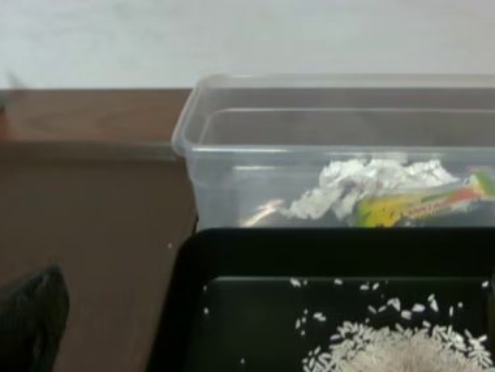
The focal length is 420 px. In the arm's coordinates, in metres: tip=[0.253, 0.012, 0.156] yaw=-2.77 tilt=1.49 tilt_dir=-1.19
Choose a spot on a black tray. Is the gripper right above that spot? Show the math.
Black tray: at (235, 345)
Going straight down, the gripper lands: below the picture
Error right in the picture ≈ -0.031 m
Error up in the picture ≈ 0.104 m
Picture right, in the arm's axes = (cos(yaw), sin(yaw)) = (cos(-2.77), sin(-2.77)) = (-0.932, -0.363)
Picture up, in the arm's axes = (-sin(yaw), cos(yaw)) = (0.363, -0.932)
Move = error right × picture right + error up × picture up = -0.031 × (-0.932, -0.363) + 0.104 × (0.363, -0.932) = (0.067, -0.086) m
New position = tip + move = (0.253, 0.012) + (0.067, -0.086) = (0.320, -0.074) m
Distance to move = √(0.067² + (-0.086)²) = 0.109 m
Lined up (within 0.02 m)? 0.109 ≥ 0.02, so no
